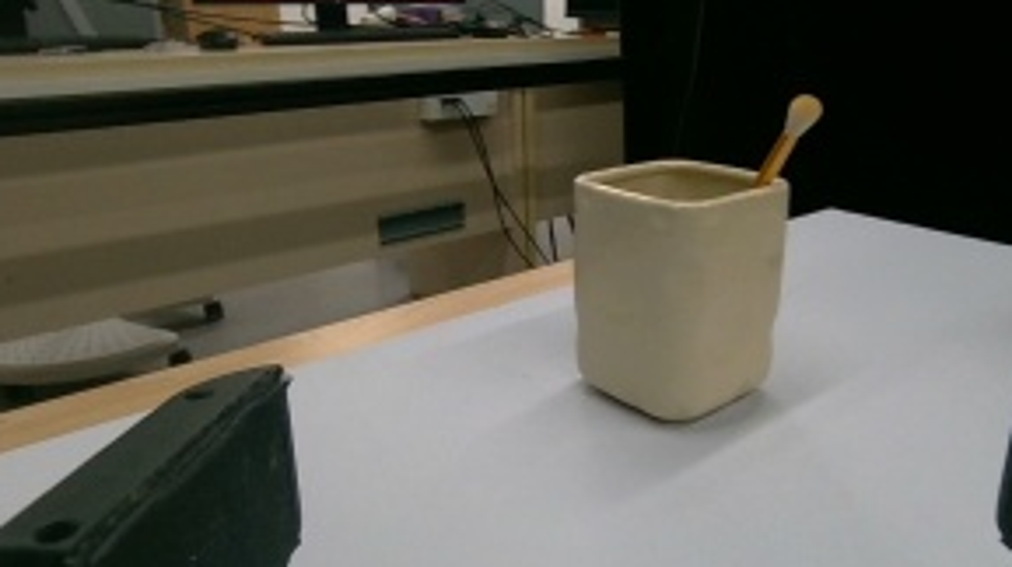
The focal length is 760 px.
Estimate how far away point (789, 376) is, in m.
0.408
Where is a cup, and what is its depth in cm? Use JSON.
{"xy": [681, 225], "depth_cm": 31.5}
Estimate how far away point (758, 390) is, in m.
0.395
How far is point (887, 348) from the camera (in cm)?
43.7
